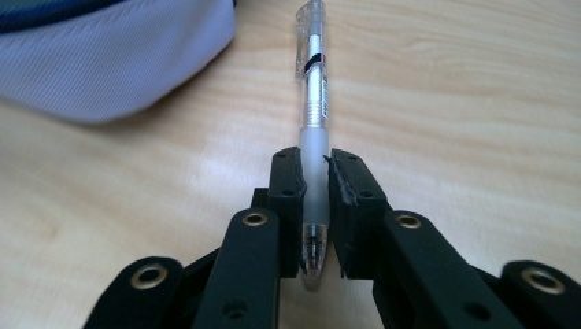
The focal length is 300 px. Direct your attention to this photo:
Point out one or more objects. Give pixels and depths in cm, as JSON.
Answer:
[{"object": "pen", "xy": [313, 129], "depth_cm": 10.3}]

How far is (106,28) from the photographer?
0.090 metres

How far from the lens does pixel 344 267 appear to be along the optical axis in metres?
0.079

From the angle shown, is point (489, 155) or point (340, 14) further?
point (340, 14)

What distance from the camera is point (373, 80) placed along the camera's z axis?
0.145 metres

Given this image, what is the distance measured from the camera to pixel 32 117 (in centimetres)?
12.7

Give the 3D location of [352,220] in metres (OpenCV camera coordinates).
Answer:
(0.016, 0.014, 0.074)

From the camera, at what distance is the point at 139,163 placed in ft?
0.386

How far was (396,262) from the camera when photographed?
0.207 ft

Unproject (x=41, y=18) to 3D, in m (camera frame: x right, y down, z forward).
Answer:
(-0.067, -0.039, 0.080)

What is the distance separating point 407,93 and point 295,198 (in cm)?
9.6

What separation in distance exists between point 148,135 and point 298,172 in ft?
0.242

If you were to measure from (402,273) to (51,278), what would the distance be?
0.107m

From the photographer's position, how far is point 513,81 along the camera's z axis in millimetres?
149

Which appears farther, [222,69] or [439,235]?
[222,69]

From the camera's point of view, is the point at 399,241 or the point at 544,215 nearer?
the point at 399,241

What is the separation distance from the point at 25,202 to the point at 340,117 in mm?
127

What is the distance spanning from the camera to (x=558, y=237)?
0.109m
